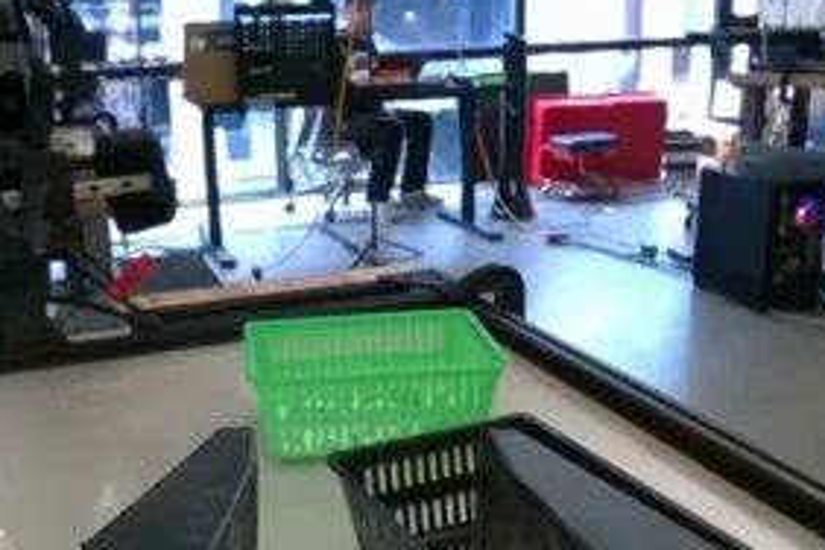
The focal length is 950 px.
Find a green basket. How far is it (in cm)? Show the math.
Position in the image: (378, 375)
Opposite edges: (256, 391), (499, 377)
Size in pixels = √((499 - 256)² + (391 - 377)²) = 243 px
Actual size ≈ 13.8 cm
Depth = focal length × actual size / size in pixels = 950 × 13.8 / 243 = 54.0 cm
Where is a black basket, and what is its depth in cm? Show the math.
Position in the image: (288, 65)
Opposite edges: (237, 56), (336, 50)
Size in pixels = √((336 - 237)² + (56 - 50)²) = 99 px
Actual size ≈ 40.8 cm
Depth = focal length × actual size / size in pixels = 950 × 40.8 / 99 = 391.5 cm
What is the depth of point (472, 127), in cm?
462.4
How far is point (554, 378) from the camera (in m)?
0.675
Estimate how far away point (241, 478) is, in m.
0.091
